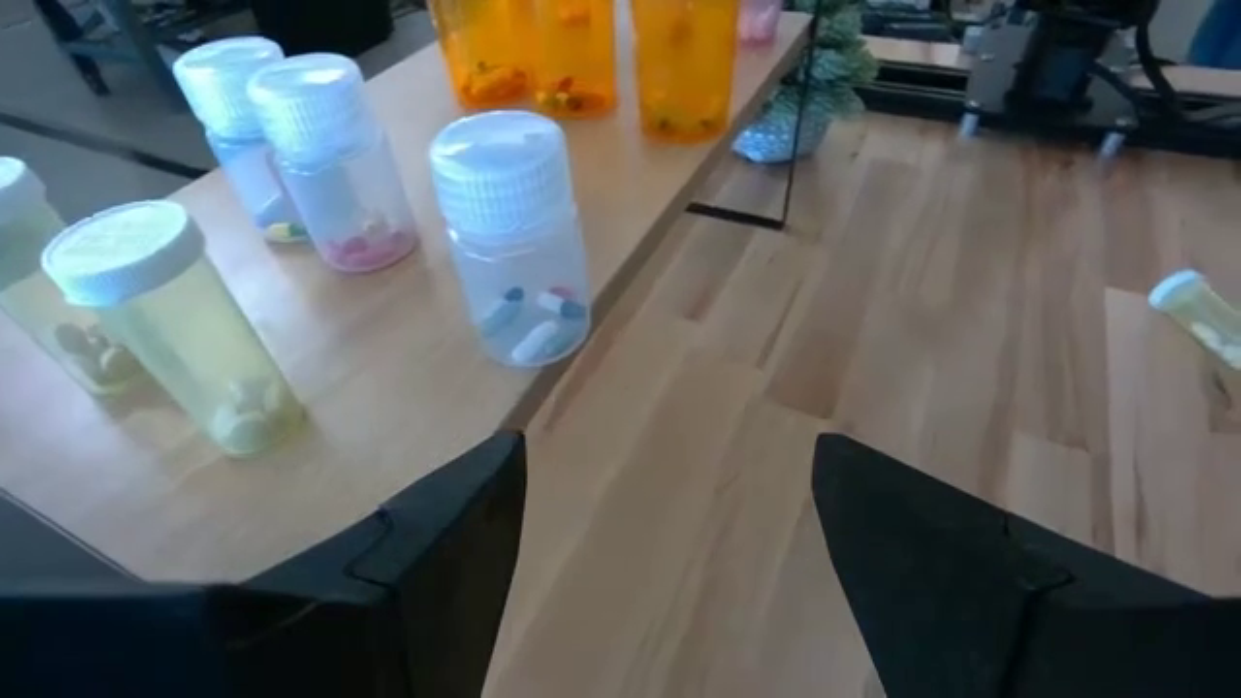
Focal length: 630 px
Query: How long is the crowded bottle at <509, 233> in reality (cm)?
Result: 6.8
